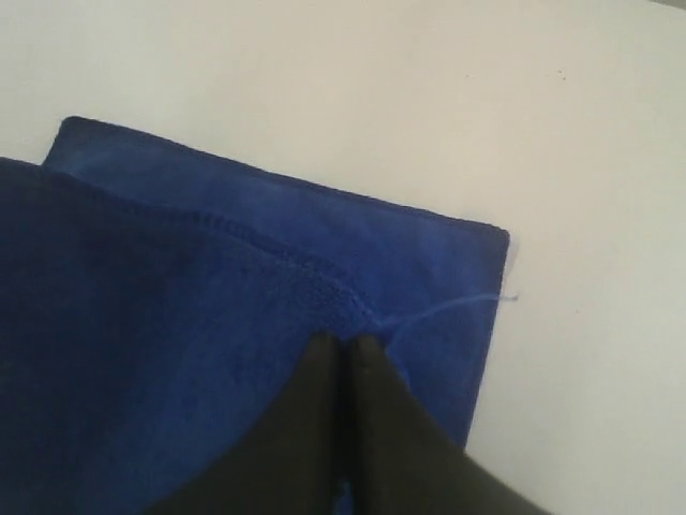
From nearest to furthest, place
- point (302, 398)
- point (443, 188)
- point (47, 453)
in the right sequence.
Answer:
point (302, 398), point (47, 453), point (443, 188)

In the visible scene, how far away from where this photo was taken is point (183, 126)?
351 millimetres

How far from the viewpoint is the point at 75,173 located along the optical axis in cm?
33.5

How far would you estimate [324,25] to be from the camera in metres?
0.385

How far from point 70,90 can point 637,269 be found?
37.8cm

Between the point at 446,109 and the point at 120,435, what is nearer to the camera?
the point at 120,435

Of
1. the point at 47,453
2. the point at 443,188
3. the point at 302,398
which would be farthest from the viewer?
the point at 443,188

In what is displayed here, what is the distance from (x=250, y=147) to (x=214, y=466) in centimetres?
29.0

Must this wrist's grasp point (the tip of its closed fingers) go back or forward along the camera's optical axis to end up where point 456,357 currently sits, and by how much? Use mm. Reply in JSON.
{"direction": "forward", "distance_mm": 154}

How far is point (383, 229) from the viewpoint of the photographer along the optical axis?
0.308m

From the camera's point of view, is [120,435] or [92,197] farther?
[92,197]

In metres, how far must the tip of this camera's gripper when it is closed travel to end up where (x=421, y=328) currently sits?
0.168

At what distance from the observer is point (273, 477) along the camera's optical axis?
65 mm

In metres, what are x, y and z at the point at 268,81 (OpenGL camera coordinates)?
(-0.050, 0.106, -0.365)

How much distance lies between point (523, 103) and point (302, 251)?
0.579 ft

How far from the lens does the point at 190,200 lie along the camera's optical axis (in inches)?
12.57

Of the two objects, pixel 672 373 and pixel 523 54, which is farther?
pixel 523 54

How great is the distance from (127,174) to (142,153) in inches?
0.69

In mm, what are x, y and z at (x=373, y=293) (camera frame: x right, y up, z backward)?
(18, -32, -289)

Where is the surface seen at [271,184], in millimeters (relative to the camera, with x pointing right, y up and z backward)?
(-43, 31, -322)

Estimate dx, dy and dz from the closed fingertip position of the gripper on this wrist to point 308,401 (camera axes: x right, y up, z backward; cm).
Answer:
(-0.5, 0.5, 3.4)

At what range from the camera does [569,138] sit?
332 millimetres

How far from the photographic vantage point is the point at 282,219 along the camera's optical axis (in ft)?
1.010

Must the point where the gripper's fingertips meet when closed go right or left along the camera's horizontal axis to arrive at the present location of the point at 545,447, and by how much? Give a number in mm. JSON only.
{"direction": "right", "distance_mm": 98}

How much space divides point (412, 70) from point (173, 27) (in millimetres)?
179

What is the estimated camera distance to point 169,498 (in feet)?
0.200
